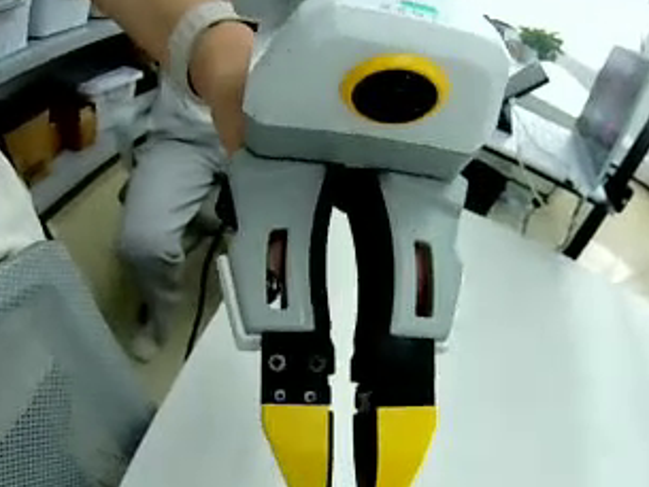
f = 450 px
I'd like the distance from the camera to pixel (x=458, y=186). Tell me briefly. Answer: I'd estimate 161 millimeters.
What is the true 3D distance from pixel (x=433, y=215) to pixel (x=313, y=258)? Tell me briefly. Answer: approx 44 millimeters
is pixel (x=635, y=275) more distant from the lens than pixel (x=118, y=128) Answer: yep
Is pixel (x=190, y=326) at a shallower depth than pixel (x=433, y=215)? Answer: nope
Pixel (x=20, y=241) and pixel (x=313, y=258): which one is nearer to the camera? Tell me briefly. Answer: Pixel (x=313, y=258), I think.
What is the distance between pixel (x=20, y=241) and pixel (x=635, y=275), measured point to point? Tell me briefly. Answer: That's roughly 3163 millimeters.
